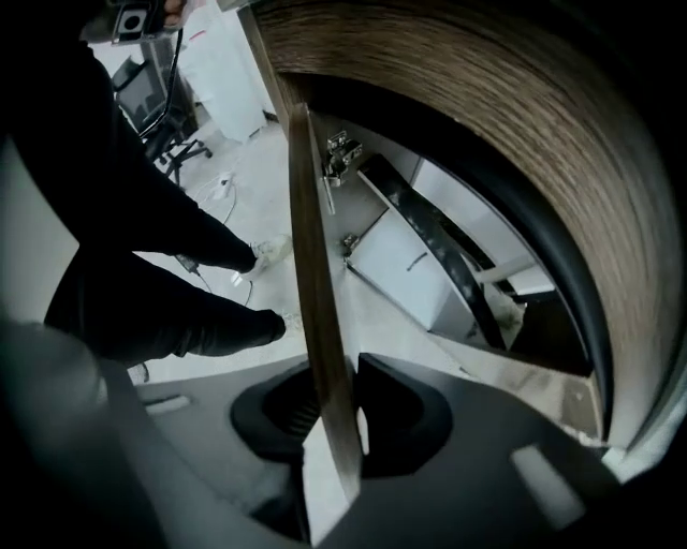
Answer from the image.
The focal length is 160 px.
[request] What's the depth of the spot at pixel x=260, y=201 in this frame?
[reply] 80.2 cm
[request] is there a white box here
[reply] yes
[request] Give the depth of the spot at pixel x=261, y=240 relative to the camera.
[reply] 75.6 cm
